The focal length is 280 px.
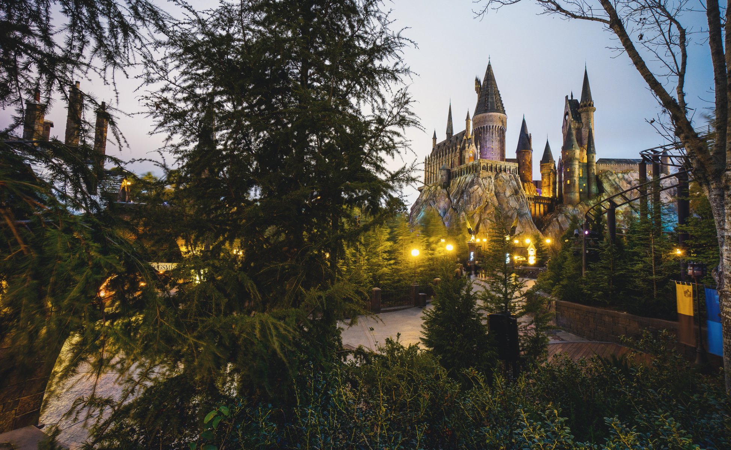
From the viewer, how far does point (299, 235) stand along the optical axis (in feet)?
12.1

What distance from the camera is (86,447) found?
6.22ft

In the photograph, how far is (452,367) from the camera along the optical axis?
16.4ft

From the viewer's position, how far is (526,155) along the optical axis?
74125 millimetres

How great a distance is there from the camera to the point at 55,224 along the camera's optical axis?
144 centimetres

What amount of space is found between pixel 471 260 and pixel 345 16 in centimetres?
3026

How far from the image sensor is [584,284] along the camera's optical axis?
12.5 metres

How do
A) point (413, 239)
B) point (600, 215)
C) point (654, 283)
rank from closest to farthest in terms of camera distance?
point (654, 283) → point (600, 215) → point (413, 239)

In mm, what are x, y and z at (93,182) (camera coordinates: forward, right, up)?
(1902, -1828, 283)

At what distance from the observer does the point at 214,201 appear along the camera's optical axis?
3.49 metres

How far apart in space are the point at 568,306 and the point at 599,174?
70.5 m

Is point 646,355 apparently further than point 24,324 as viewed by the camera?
Yes

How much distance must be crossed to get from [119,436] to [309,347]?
4.99ft

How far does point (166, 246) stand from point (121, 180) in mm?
1047

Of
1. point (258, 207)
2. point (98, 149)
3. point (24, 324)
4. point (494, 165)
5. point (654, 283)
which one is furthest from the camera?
point (494, 165)

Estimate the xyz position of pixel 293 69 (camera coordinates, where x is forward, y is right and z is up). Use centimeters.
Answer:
(419, -107, 230)

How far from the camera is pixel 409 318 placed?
539 inches

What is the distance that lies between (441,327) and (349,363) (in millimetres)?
2460

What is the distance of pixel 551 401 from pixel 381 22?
5.51m

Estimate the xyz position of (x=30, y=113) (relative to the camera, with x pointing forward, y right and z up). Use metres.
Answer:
(2.20, -2.60, 0.87)

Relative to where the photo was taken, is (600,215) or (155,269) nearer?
(155,269)

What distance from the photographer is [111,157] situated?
81.2 inches

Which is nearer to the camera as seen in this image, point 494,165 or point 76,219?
point 76,219
